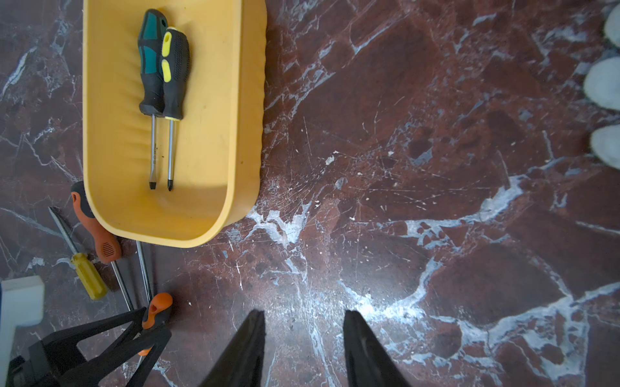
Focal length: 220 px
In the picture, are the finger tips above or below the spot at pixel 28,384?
Above
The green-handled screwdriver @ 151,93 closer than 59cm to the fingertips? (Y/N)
Y
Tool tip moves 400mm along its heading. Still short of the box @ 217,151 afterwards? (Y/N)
N
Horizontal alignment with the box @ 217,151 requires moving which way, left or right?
Left
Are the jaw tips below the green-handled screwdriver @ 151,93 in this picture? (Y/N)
Y
